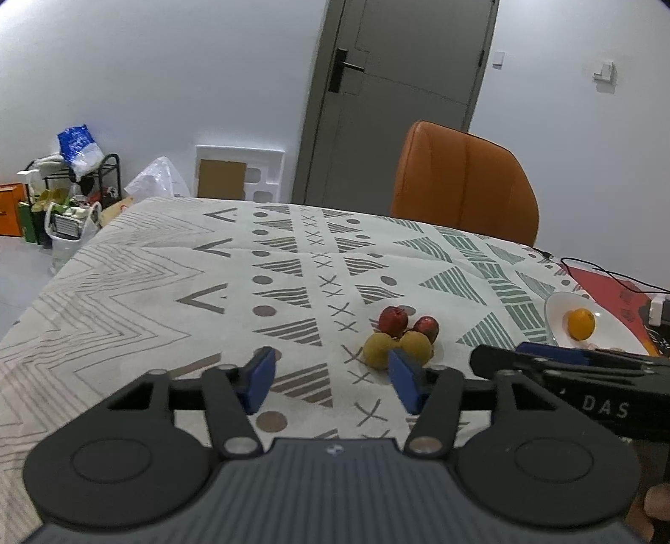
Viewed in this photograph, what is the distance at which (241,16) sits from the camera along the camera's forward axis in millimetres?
1099

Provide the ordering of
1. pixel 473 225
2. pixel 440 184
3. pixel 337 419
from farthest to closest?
pixel 473 225
pixel 440 184
pixel 337 419

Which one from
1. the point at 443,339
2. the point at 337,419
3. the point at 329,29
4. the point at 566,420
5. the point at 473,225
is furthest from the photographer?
the point at 329,29

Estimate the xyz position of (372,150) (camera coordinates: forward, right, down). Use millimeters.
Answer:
(1582, 197, -647)

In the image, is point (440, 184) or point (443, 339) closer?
point (443, 339)

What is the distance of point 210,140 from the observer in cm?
143.6

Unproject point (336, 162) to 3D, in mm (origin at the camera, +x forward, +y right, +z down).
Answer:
(1596, 10, -580)

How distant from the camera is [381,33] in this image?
123.4 cm

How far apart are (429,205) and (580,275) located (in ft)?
1.229

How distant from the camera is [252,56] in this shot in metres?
1.235

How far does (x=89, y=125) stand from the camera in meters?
1.215

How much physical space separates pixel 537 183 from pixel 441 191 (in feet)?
2.355

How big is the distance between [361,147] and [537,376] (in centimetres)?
161.4

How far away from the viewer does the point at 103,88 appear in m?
1.129

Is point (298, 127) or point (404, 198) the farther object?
point (298, 127)

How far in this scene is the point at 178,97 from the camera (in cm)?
127.5

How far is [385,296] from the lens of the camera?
293 millimetres

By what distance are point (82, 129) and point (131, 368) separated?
1803 mm

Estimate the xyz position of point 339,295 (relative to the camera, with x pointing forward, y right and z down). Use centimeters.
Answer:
(28.4, 0.4, 2.1)

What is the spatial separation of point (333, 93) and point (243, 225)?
1.326 metres

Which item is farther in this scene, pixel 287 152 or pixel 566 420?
pixel 287 152

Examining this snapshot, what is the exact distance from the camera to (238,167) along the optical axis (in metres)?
1.488

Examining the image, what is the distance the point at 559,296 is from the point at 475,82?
1628mm
